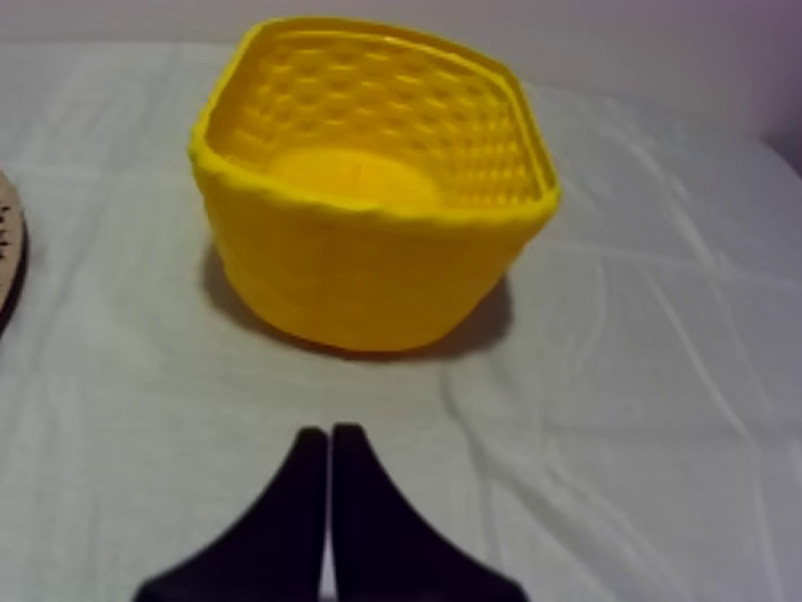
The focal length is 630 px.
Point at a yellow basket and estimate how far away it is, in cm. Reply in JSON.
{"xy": [375, 176], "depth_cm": 45.7}
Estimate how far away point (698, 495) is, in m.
0.305
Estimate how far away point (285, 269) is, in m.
0.292
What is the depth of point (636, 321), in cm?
39.9
